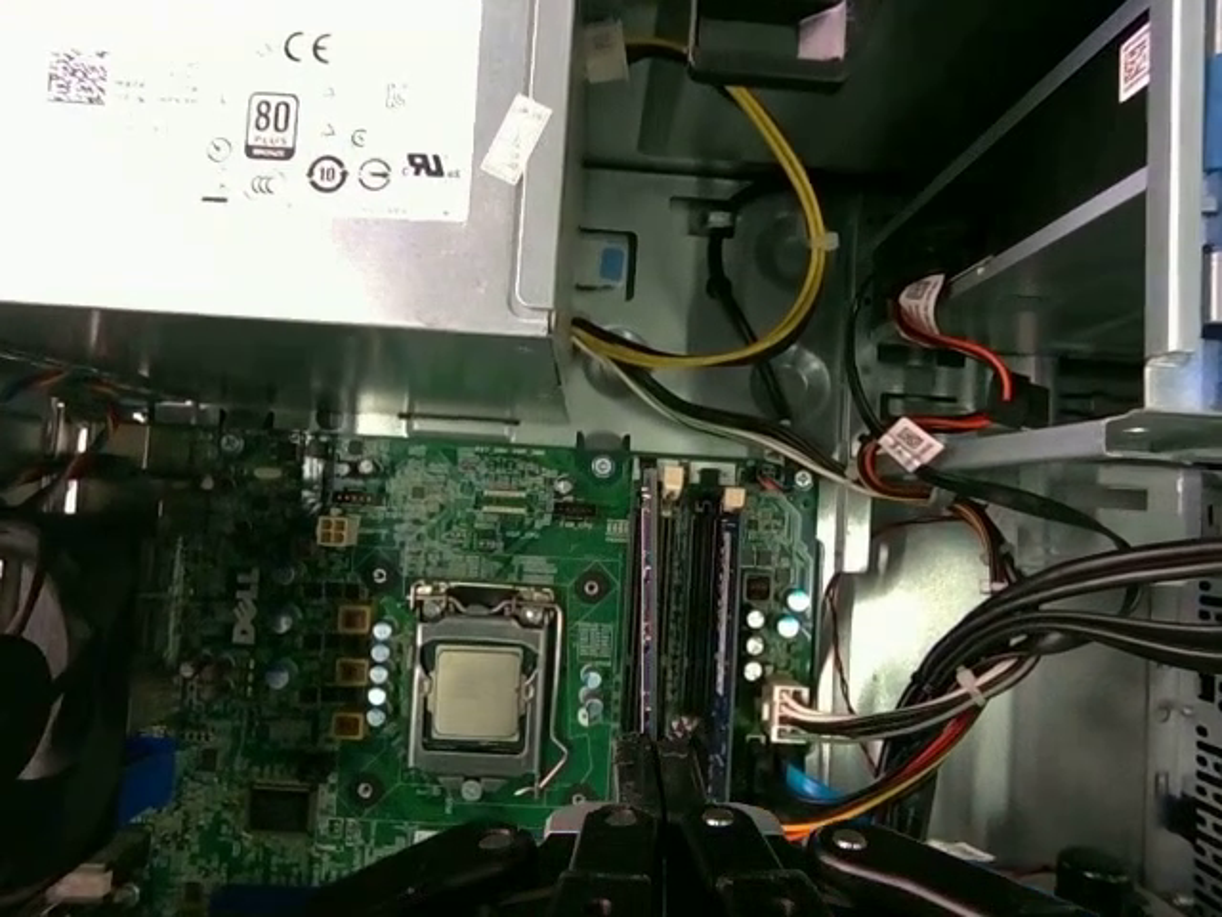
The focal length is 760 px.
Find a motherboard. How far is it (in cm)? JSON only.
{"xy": [392, 625], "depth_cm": 26.6}
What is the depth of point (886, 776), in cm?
22.3
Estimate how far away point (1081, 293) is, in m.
0.207
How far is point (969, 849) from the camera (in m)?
0.280
